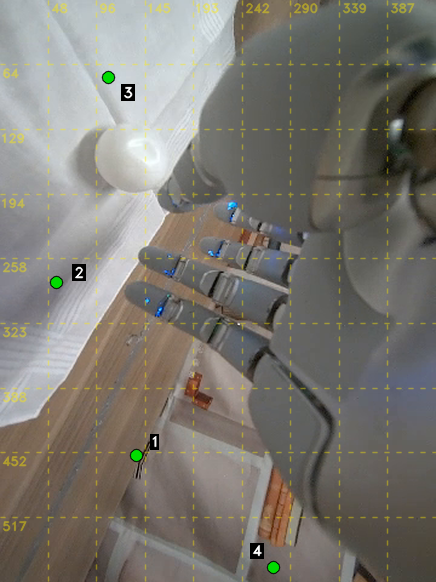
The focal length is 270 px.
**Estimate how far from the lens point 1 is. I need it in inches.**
21.5 in

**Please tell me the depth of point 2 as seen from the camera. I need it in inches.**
7.7 in

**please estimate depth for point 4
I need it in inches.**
20.4 in

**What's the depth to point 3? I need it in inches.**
6.4 in

